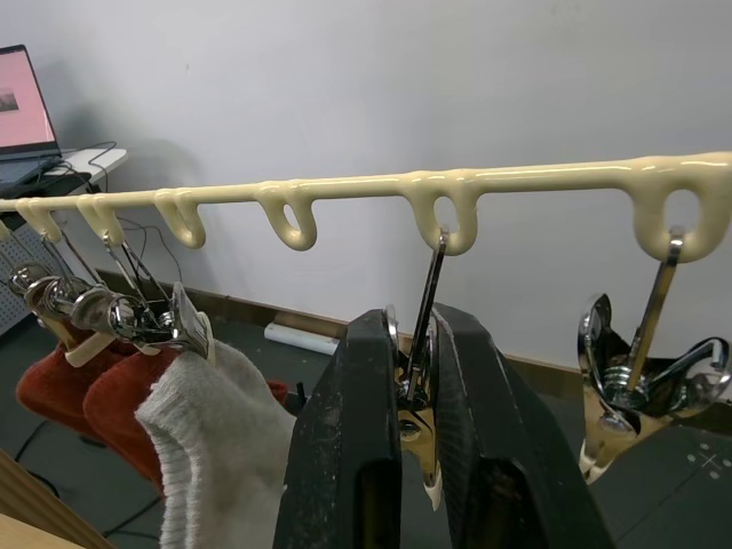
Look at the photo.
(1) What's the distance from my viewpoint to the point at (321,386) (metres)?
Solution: The camera is 0.075 metres from the point at (321,386).
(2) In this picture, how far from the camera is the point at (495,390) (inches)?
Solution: Its depth is about 2.7 inches.
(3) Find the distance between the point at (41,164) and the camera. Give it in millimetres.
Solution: The point at (41,164) sits about 912 millimetres away.
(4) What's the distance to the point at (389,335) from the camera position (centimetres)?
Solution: About 8.7 centimetres from the camera.
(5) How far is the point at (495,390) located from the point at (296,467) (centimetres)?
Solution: That's roughly 3.2 centimetres.
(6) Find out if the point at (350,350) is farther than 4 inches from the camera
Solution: No.
